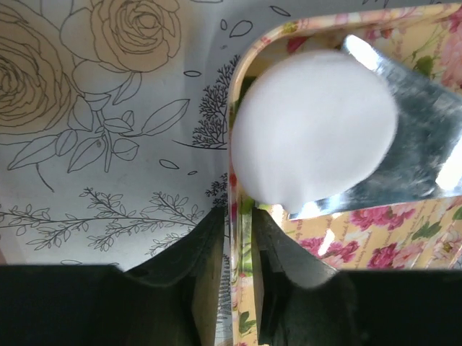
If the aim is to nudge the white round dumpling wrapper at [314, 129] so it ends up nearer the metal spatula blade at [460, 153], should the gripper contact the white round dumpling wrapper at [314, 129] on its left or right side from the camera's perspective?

left

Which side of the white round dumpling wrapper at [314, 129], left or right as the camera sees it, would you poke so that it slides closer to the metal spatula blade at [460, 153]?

left

